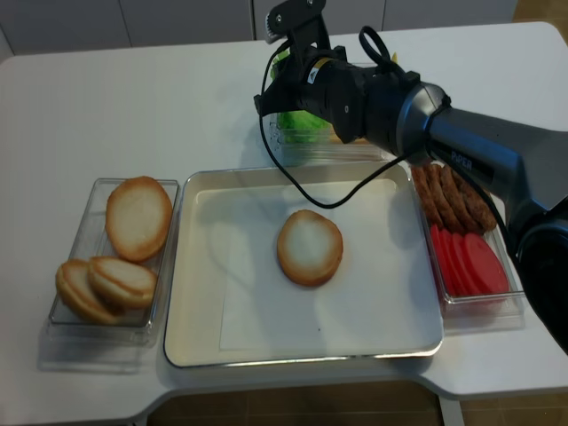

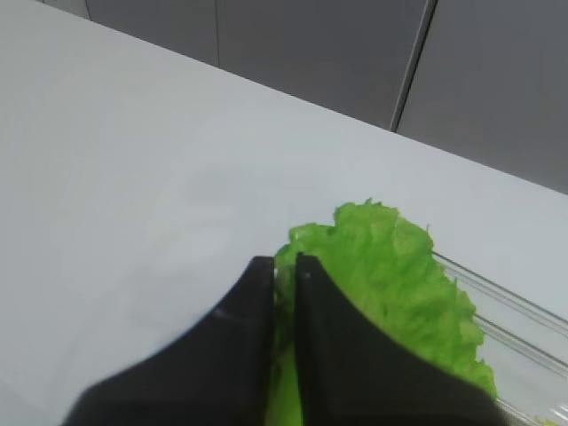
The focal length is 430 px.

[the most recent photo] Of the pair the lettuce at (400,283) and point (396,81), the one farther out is point (396,81).
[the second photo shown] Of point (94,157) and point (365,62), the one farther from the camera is point (365,62).
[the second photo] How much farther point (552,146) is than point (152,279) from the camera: 33.4 cm.
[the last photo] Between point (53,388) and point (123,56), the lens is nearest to point (53,388).
